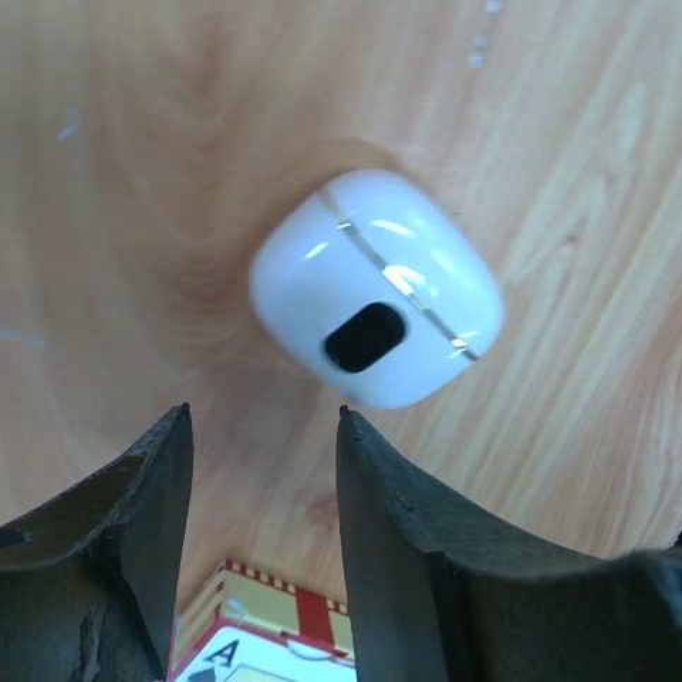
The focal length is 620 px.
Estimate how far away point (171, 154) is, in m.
0.13
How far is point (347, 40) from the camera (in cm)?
12.4
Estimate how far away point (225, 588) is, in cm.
18.6
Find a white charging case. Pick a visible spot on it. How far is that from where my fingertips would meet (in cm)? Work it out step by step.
Where the fingertips would meet: pixel (265, 418), depth ≈ 14.9 cm
White charging case: pixel (374, 290), depth ≈ 12.5 cm
Forward = object depth - fingertip depth = 12.5 - 14.9 = -2.4 cm
Right of the fingertips ≈ 2.2 cm
Down from the fingertips ≈ -2.9 cm
Straight-line distance = √(forward² + right² + down²) = √((-2.4)² + 2.2² + (-2.9)²) = 4.4 cm
